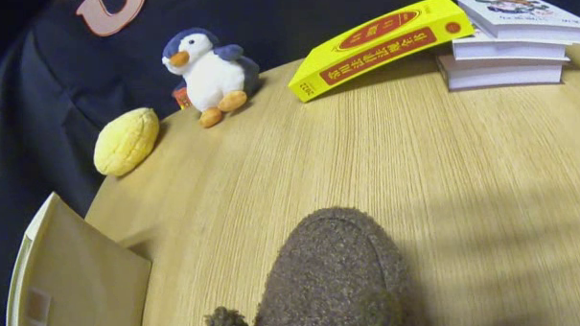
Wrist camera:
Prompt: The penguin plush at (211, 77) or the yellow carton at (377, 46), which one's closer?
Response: yellow carton

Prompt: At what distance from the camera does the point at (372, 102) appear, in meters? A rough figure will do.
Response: 0.39

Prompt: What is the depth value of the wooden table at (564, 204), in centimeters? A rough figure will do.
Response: 18

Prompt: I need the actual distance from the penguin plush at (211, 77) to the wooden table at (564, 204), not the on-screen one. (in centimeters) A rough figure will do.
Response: 57

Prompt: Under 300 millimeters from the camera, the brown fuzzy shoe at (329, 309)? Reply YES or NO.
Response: YES

